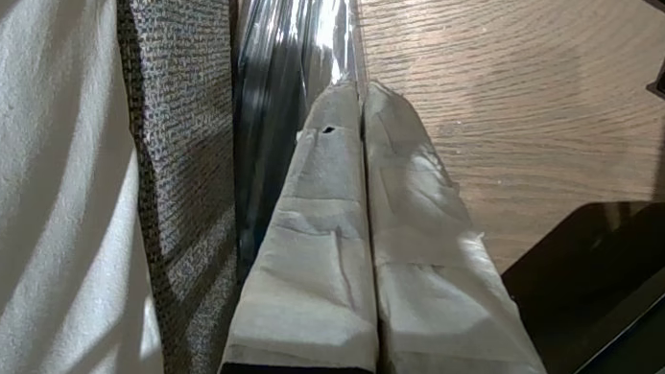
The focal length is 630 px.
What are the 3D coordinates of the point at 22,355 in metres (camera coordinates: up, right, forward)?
(-0.044, -0.081, 0.161)

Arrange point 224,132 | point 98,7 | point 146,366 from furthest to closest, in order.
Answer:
1. point 224,132
2. point 146,366
3. point 98,7

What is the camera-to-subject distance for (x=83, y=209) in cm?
19.0

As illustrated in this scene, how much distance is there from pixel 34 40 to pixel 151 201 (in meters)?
0.12

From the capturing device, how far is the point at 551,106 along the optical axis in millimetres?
581

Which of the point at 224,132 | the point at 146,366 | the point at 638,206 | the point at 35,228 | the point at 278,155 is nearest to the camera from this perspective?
the point at 35,228

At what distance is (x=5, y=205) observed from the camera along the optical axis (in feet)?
0.47

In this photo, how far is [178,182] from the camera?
0.30 meters

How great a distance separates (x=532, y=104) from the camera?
22.86 inches

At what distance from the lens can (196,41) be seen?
0.33 m

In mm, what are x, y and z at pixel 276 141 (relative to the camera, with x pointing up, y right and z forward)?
(39, -49, 526)

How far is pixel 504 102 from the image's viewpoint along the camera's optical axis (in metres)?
0.58

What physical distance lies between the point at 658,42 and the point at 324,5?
0.30 m

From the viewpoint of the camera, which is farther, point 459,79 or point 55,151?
point 459,79

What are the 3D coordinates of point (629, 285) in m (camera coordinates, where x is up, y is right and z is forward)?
(-0.095, 0.287, 0.628)

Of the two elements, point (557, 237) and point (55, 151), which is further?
point (557, 237)

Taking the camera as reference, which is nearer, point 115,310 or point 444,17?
point 115,310

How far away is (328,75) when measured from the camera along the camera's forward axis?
53.4 cm

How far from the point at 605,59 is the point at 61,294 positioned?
528mm

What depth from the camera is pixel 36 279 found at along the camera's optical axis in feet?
0.54

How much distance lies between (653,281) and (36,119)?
1.311 ft

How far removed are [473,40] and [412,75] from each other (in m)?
0.06

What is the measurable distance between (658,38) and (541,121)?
4.92 inches
